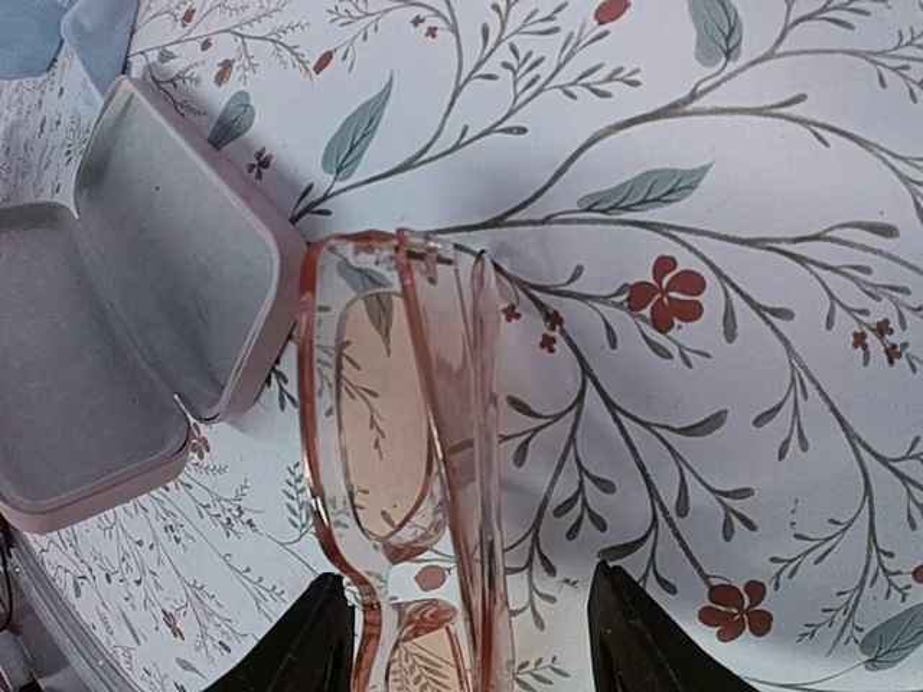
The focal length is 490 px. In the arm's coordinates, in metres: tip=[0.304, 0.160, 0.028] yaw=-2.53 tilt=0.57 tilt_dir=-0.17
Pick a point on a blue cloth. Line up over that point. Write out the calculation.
Blue cloth: pixel (94, 28)
Where the gripper would land: (506, 551)
Gap right in the image ≈ -0.199 m
Gap up in the image ≈ 0.213 m
Image right, in the arm's axes = (cos(yaw), sin(yaw)) = (cos(-2.53), sin(-2.53)) = (-0.819, -0.574)
Image up, in the arm's axes = (-sin(yaw), cos(yaw)) = (0.574, -0.819)
Move = gap right × image right + gap up × image up = -0.199 × (-0.819, -0.574) + 0.213 × (0.574, -0.819) = (0.285, -0.060) m
Target = tip + move = (0.304, 0.160) + (0.285, -0.060) = (0.589, 0.100) m
Length of the move = √(0.285² + (-0.060)²) = 0.291 m
Lined up before the move (within 0.02 m)? 0.291 ≥ 0.02, so no
